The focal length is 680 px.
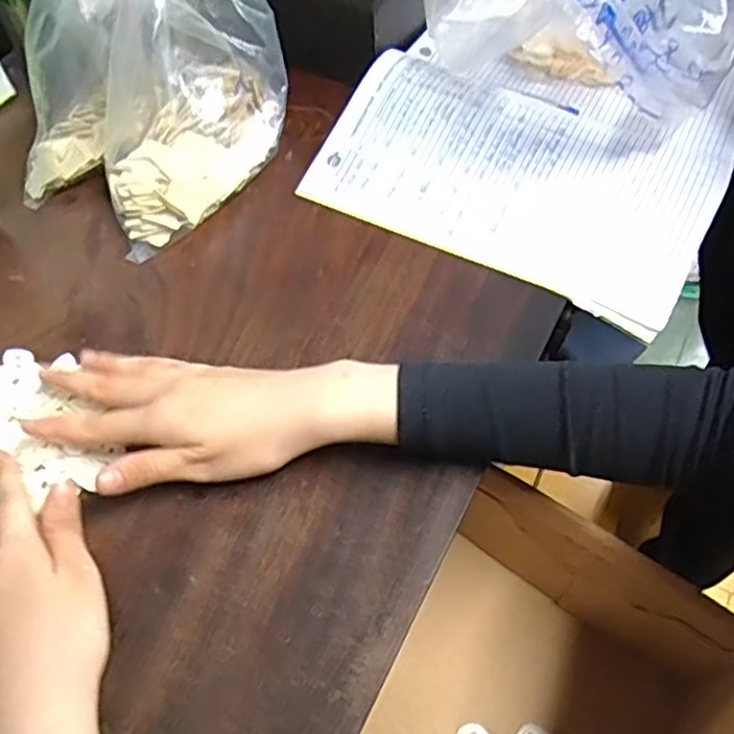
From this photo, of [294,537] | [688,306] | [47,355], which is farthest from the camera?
[688,306]

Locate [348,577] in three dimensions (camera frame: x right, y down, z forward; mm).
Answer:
(-10, 115, 365)

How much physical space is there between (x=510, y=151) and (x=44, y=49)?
349 millimetres

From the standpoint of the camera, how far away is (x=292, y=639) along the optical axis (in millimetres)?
347

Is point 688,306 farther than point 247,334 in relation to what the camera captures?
Yes

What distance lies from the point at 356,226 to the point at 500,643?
350 millimetres

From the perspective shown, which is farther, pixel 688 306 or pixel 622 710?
pixel 688 306

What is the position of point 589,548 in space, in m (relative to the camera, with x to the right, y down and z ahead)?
(0.149, 0.122, 0.447)

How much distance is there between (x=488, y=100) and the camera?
558 millimetres

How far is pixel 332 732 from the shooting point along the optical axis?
12.62 inches

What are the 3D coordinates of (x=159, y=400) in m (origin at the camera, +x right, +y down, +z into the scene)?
(-0.115, 0.019, 0.382)

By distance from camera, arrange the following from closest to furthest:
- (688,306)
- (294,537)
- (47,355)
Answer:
(294,537), (47,355), (688,306)

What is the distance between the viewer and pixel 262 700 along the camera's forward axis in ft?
1.080

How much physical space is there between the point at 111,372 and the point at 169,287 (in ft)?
0.317

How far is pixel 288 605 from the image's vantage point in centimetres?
35.8

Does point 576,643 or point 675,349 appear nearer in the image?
point 576,643

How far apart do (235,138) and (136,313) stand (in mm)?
174

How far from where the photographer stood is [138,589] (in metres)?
0.365

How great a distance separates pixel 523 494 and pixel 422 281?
166 mm

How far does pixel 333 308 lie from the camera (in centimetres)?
48.1

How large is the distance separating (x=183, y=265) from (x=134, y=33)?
0.516 feet

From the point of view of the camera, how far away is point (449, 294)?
1.585ft

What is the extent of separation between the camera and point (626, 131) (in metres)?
0.564
